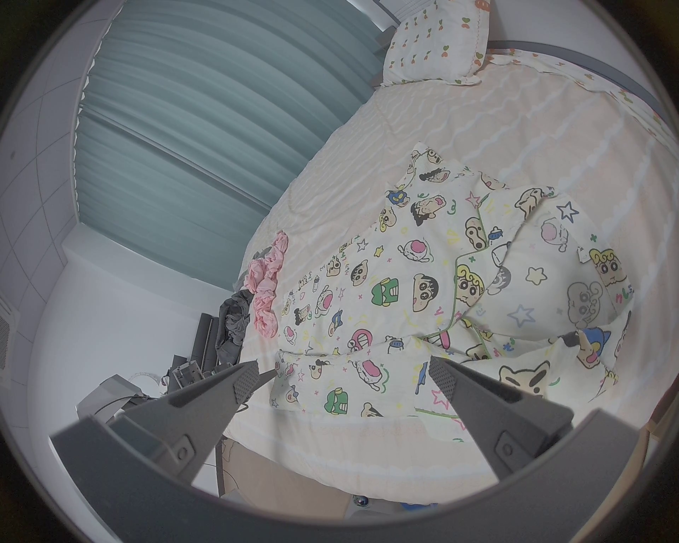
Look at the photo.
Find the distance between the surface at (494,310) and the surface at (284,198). 1266 millimetres
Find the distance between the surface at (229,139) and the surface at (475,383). 1717 millimetres
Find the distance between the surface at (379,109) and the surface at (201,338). 2804 millimetres
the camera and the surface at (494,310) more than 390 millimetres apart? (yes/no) no
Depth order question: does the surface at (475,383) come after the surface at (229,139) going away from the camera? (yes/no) no
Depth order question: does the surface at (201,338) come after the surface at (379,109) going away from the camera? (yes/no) yes
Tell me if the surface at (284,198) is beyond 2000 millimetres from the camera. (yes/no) no
